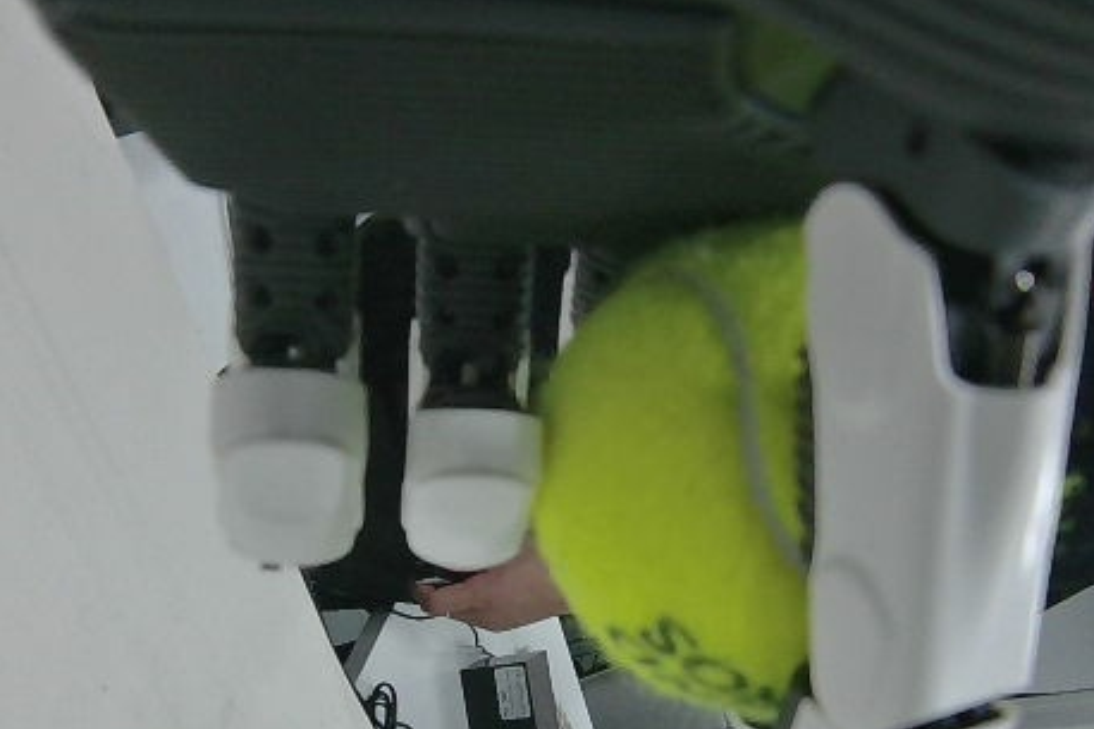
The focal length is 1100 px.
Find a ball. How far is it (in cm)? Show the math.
Position in the image: (670, 531)
Opposite edges: (668, 695), (674, 246)
Span in the image = √((674 − 668)² + (695 − 246)²) = 449 px
Physical span ≈ 4.7 cm
Distance = focal length × physical span / span in the image = 1100 × 4.7 / 449 = 11.5 cm
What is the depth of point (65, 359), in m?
0.469
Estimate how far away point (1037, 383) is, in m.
0.078
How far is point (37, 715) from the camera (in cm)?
42.6
